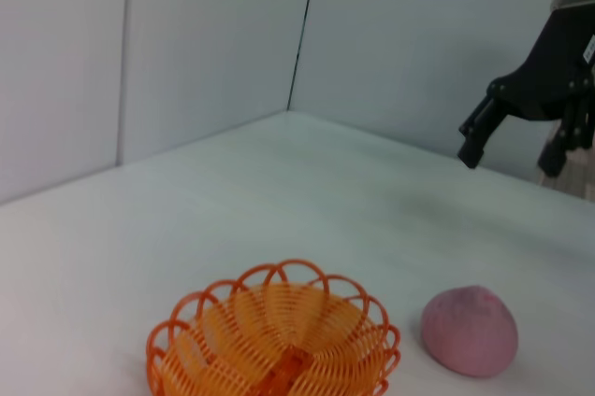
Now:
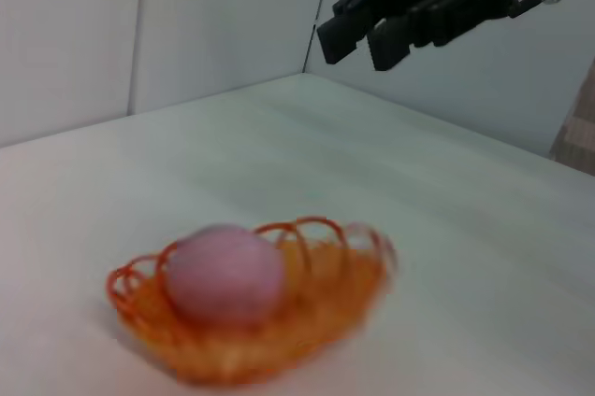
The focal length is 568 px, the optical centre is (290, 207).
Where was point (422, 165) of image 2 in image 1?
[409, 196]
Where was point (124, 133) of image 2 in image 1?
[114, 182]
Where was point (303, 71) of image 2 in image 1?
[288, 107]
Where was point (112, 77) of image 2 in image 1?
[100, 129]
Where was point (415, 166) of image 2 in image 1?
[403, 197]
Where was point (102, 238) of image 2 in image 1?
[94, 294]
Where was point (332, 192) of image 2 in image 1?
[321, 230]
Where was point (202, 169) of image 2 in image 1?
[192, 215]
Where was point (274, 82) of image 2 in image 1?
[261, 120]
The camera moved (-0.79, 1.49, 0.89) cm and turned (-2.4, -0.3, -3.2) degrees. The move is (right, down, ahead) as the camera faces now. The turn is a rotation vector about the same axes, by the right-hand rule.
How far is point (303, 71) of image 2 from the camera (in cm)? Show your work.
Match in image 1: (288, 107)
Lens distortion: small
With the camera's turn undone = (288, 107) rotated by (2.4, 0.3, 3.2) degrees = (297, 82)
Shift in y = 82 − 71 = 11 px
Pixels from centre = 82 − 207 = -125 px
Depth = (focal length × move down − pixels from centre × move ahead) ÷ shift = (568 × 1.49 − (-125) × 0.89) ÷ 11 = (846.32 − (-111.25)) ÷ 11 = 957.57 ÷ 11 = 87.1 cm
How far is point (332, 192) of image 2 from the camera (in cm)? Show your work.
Match in image 1: (321, 230)
Lens distortion: small
With the camera's turn undone = (321, 230) rotated by (2.4, 0.3, 3.2) degrees = (323, 208)
Shift in y = 208 − 192 = 16 px
Pixels from centre = 208 − 207 = 1 px
Depth = (focal length × move down − pixels from centre × move ahead) ÷ shift = (568 × 1.49 − 1 × 0.89) ÷ 16 = (846.32 − 0.89) ÷ 16 = 845.43 ÷ 16 = 52.8 cm
